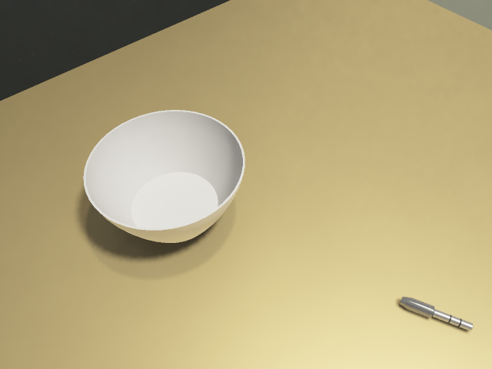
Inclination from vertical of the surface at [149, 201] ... 90°
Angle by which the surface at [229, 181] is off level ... 63°
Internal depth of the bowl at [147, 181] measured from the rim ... 57 millimeters
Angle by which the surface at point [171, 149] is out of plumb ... 27°
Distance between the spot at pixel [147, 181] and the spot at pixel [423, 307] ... 270 millimeters
